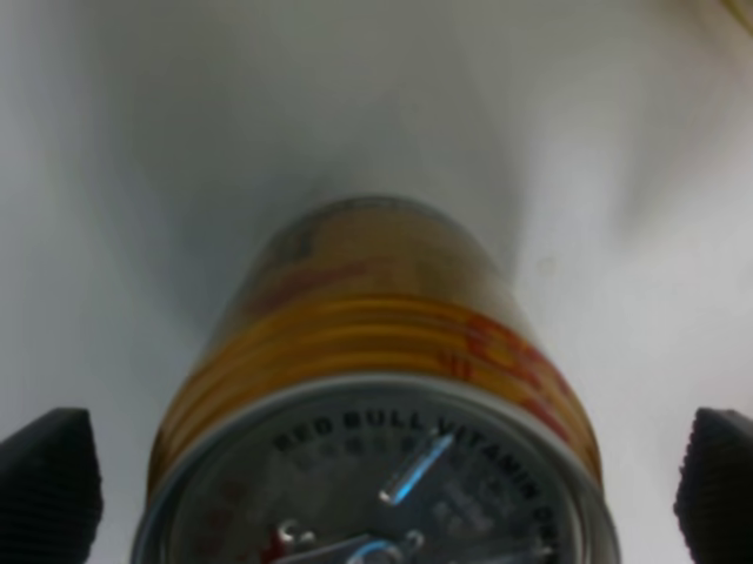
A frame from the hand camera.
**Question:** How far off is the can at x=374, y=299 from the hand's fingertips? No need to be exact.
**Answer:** 4 cm

